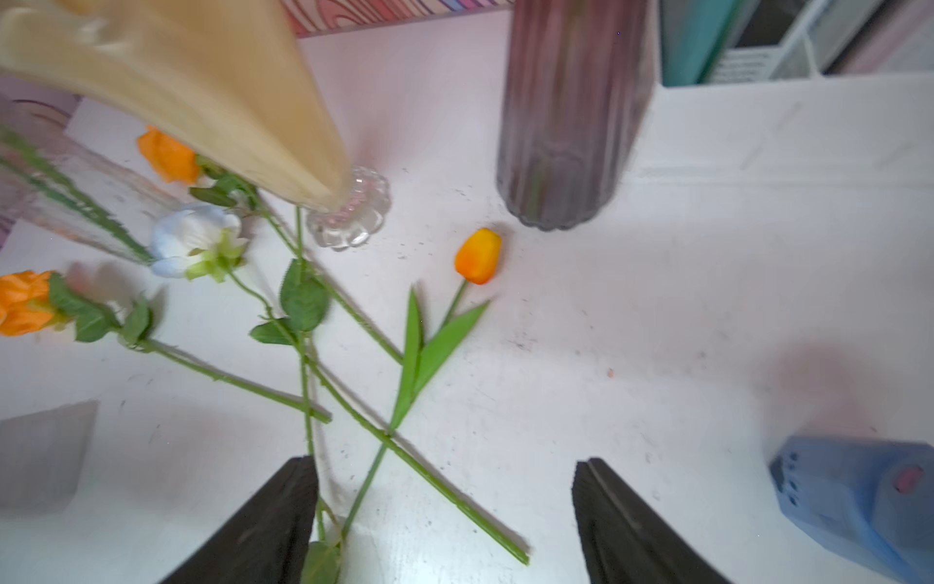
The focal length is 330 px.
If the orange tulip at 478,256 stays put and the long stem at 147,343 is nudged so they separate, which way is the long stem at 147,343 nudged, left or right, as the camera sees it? left
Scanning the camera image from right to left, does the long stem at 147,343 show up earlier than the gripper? no
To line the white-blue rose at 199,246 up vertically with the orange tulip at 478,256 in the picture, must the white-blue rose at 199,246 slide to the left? no
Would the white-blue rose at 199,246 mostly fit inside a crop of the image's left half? yes
